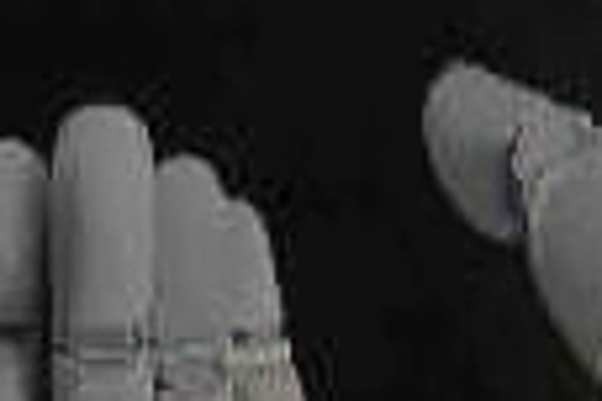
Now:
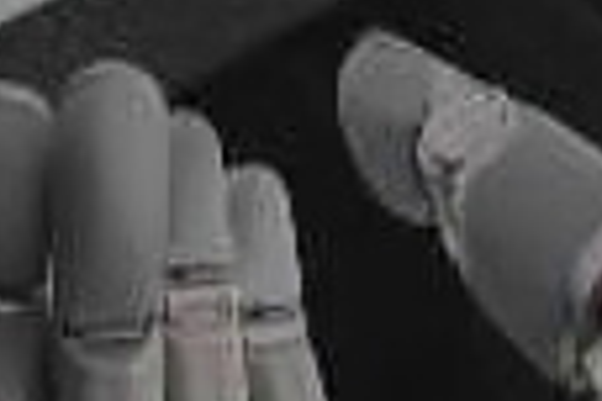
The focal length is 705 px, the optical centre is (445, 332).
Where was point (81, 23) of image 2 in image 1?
out of view
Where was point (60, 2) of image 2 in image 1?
out of view
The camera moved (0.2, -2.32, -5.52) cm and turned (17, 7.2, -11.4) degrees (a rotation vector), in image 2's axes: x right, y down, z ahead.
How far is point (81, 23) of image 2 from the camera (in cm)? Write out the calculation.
Match in image 1: out of view, so can't triangulate
Depth by eye ≈ 23.4 cm
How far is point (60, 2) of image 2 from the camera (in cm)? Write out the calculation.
Match in image 1: out of view, so can't triangulate
Depth by eye ≈ 21.5 cm
